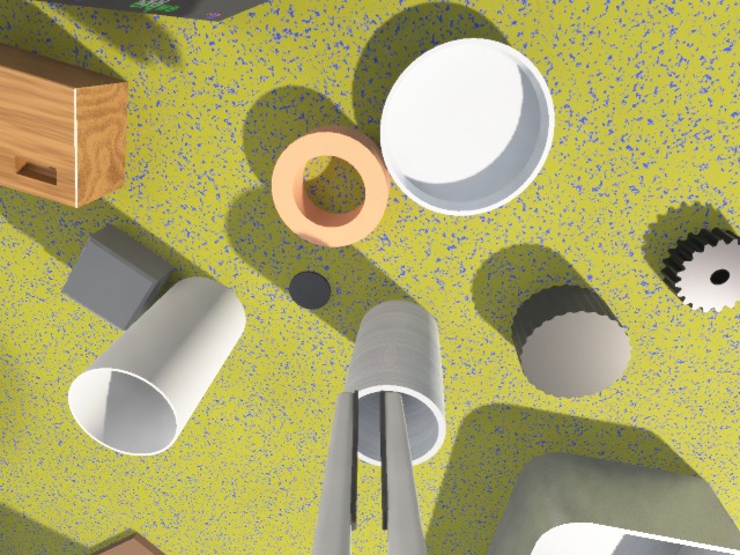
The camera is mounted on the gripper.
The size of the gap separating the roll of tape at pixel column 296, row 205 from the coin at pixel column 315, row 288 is 24 mm.
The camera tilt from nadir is 27 deg.
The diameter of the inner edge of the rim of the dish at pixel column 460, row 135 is 65 mm.
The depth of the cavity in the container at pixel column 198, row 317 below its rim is 75 mm.
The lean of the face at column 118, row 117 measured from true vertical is 0 deg.
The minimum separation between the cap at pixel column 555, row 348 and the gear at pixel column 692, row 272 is 27 mm.
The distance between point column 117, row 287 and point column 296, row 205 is 105 mm.
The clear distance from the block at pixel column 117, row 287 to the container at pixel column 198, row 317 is 4 mm.
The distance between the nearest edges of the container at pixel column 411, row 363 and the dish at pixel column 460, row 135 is 54 mm.
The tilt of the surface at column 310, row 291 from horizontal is 0 deg.
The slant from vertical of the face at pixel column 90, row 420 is 0 deg.
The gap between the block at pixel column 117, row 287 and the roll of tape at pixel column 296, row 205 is 74 mm.
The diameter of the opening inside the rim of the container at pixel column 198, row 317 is 44 mm.
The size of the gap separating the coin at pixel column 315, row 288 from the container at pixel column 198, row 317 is 29 mm.
